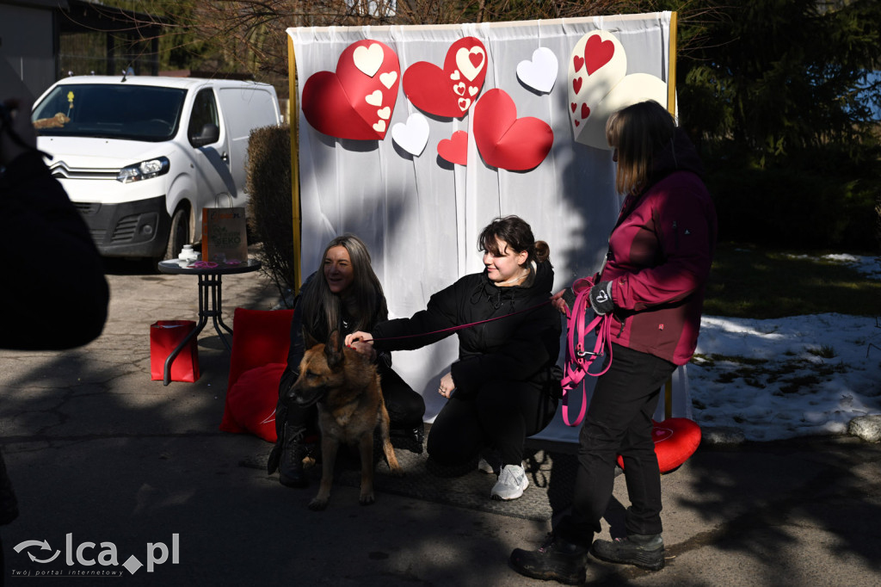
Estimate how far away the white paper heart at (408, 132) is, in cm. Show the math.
Endpoints: (414, 113), (414, 156)
Physical size ≈ 27.0 cm
Size in pixels = 156 − 113 = 43 px
Focal length ≈ 850 px
Distance from the camera = focal length × physical size ÷ size in pixels = 850 × 27.0 ÷ 43 = 533.7 cm
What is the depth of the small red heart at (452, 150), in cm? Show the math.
Endpoints: (458, 130), (458, 164)
Physical size ≈ 21.4 cm
Size in pixels = 164 − 130 = 34 px
Distance from the camera = focal length × physical size ÷ size in pixels = 850 × 21.4 ÷ 34 = 535.0 cm
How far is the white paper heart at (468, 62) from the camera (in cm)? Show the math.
Endpoints: (472, 46), (472, 81)
Physical size ≈ 20.8 cm
Size in pixels = 81 − 46 = 35 px
Distance from the camera = focal length × physical size ÷ size in pixels = 850 × 20.8 ÷ 35 = 505.1 cm
